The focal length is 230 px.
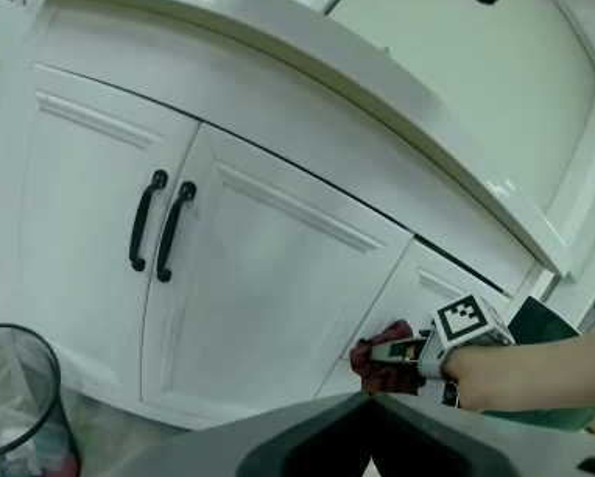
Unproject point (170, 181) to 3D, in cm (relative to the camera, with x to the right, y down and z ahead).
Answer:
(-14.1, -6.4, 26.2)

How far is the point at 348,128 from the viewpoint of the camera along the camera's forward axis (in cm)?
25.4

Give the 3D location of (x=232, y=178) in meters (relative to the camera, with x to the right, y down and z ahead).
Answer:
(-0.071, -0.065, 0.264)

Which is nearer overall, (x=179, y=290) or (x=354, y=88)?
(x=354, y=88)

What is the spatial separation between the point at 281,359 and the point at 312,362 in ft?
0.16

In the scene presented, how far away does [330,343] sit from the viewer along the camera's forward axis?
0.33 meters

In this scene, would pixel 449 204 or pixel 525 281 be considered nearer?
pixel 449 204

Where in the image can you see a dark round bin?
[2,407]

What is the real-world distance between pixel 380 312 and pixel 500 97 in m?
1.23

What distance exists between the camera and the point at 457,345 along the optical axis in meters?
0.20

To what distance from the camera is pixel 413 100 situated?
210mm

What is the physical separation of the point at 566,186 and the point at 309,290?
5.505 feet

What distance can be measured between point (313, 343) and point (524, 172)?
53.62 inches

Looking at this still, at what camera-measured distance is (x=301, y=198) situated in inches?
10.73

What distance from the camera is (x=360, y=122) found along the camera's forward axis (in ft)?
0.83

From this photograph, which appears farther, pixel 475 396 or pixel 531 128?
pixel 531 128

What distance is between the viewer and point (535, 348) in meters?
0.14

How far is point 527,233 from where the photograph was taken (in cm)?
25.2
